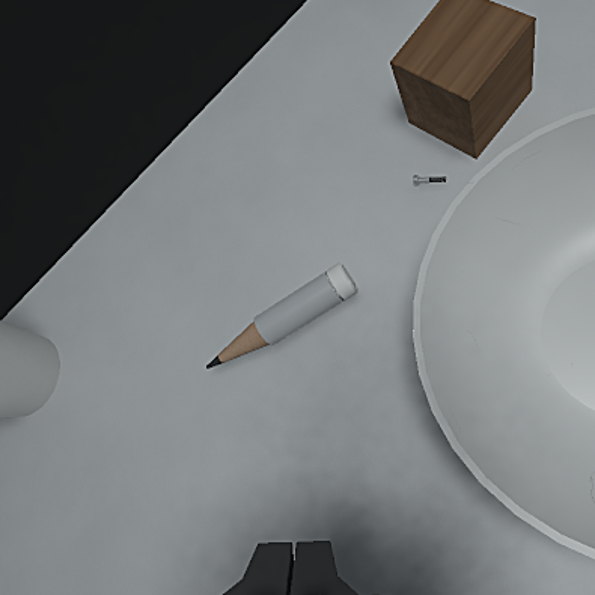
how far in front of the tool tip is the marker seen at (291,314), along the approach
13.2 cm
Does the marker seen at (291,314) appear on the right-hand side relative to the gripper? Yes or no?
no
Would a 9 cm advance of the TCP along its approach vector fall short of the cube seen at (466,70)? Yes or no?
yes
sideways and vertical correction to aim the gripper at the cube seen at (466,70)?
right 7.0 cm; up 13.7 cm
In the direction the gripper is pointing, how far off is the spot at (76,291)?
21.2 cm
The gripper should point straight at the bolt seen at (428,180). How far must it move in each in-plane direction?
right 6.0 cm; up 8.8 cm
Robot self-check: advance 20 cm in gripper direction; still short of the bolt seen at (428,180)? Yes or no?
no
